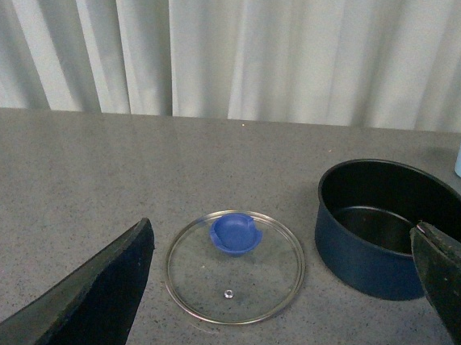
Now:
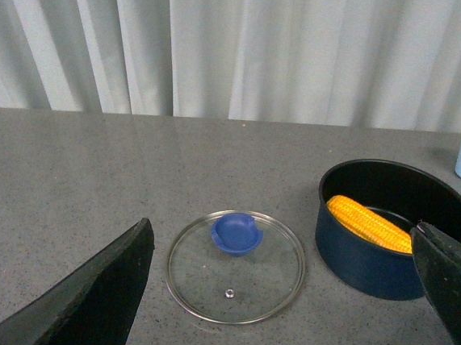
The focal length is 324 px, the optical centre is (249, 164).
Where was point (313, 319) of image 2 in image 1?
[312, 319]
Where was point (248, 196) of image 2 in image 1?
[247, 196]
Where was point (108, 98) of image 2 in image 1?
[107, 98]
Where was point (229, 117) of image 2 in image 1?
[228, 117]
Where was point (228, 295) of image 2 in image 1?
[227, 295]
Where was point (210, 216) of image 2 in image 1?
[209, 216]
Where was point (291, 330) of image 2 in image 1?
[290, 331]
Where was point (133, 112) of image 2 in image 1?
[132, 112]
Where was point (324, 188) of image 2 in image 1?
[323, 188]
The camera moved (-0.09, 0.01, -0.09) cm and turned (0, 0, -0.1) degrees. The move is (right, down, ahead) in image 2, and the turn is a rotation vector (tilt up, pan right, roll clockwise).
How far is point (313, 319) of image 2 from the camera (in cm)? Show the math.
Match in image 1: (312, 319)
Lens distortion: small
With the camera's turn undone = (312, 319) rotated by (0, 0, 0.1) degrees = (312, 319)
Disparity in x = 312 - 313 = -1 px, too small to triangulate
Estimated depth ~ 33.3 cm
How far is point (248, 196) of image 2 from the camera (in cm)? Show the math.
Match in image 1: (247, 196)
Lens distortion: small
With the camera's turn undone = (247, 196) rotated by (0, 0, 0.1) degrees = (247, 196)
Disparity in x = 247 - 248 = -1 px, too small to triangulate
Estimated depth ~ 50.6 cm
